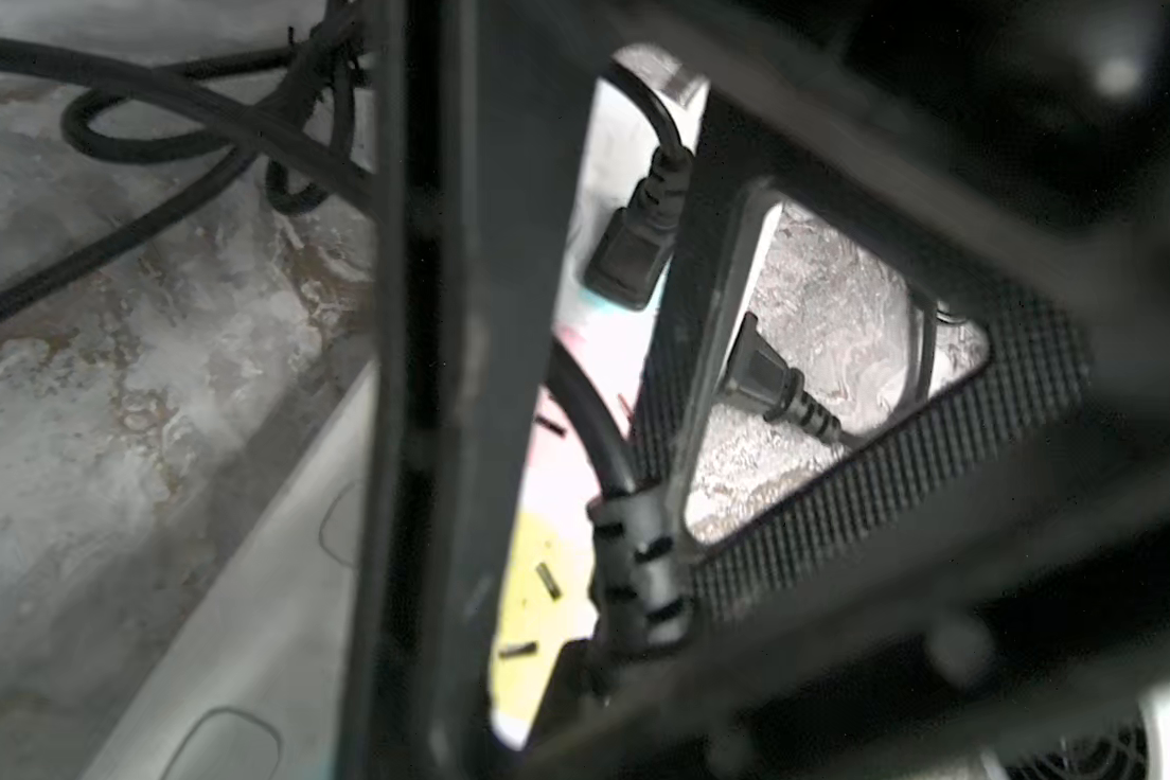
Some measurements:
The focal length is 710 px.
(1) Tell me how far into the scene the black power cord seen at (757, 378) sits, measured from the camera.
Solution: About 0.205 m from the camera.
